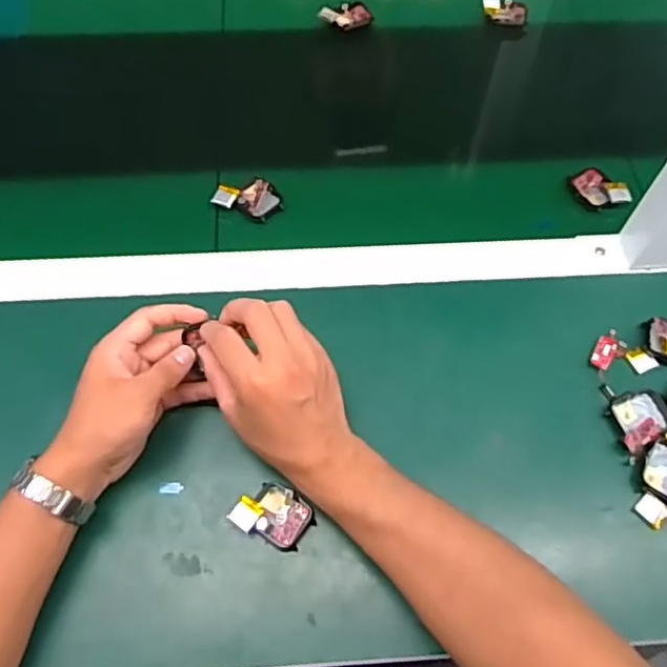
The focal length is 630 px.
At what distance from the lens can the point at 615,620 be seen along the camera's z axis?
0.434 meters

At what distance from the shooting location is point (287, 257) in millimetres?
566

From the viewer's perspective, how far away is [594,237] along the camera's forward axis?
1.881ft

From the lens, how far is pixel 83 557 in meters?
0.446

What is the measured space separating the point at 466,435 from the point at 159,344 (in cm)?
24.7

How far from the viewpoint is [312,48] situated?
3.564 feet

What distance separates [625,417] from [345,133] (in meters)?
0.813

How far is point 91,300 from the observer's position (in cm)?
54.7

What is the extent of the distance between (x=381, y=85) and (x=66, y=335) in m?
0.775

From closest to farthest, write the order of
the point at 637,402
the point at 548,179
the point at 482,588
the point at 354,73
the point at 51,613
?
the point at 482,588
the point at 51,613
the point at 637,402
the point at 548,179
the point at 354,73

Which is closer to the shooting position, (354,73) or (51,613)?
(51,613)

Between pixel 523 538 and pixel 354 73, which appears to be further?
pixel 354 73

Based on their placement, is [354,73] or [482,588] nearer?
[482,588]

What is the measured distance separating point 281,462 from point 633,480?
26.6cm

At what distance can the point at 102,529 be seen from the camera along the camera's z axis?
455 mm

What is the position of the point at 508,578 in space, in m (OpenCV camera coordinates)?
(0.108, 0.150, 0.383)

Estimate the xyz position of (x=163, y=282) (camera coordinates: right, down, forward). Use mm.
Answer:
(-148, -44, 556)

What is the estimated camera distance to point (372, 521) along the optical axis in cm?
41.0

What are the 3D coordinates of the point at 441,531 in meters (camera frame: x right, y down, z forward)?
(0.069, 0.127, 0.400)

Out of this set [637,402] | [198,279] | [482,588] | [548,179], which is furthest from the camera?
[548,179]

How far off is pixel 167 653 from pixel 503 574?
9.04 inches

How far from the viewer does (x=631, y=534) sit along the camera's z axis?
1.466 feet

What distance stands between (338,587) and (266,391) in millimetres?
153
